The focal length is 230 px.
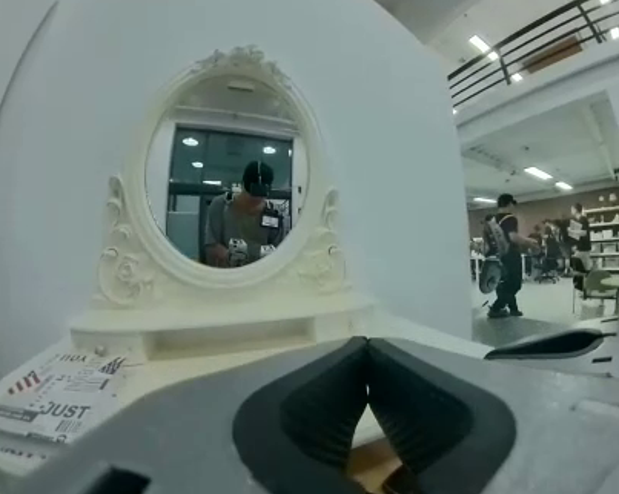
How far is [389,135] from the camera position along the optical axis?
2.635 ft

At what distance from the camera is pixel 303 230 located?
0.670 m

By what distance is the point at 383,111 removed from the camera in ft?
2.609

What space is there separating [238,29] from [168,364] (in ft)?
3.147

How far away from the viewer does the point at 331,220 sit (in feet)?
2.299

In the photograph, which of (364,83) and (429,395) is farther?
(364,83)

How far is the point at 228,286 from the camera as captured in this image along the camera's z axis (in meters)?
0.605

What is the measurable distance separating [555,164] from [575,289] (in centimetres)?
288.5

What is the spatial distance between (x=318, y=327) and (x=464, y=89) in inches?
168.76

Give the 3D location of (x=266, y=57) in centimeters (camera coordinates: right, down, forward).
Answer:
(-17.0, -59.9, 62.5)

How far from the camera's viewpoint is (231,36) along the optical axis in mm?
588

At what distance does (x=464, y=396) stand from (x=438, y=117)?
1.255m

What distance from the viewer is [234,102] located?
642 mm

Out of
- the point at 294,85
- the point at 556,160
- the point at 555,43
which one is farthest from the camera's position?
the point at 556,160

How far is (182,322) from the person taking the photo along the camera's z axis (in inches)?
19.28

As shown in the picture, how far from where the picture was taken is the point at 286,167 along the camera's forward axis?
2.333 feet

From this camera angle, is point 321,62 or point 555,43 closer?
point 321,62

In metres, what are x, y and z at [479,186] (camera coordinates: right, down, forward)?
(3.489, -1.249, 3.844)

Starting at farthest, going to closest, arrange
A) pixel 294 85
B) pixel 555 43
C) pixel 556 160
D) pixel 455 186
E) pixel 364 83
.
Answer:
pixel 556 160
pixel 555 43
pixel 455 186
pixel 364 83
pixel 294 85

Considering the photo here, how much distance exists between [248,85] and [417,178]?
715 millimetres

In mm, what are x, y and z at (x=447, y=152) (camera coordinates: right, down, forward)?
(659, -465, 936)

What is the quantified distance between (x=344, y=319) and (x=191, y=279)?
39.5 centimetres

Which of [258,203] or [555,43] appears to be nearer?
[258,203]
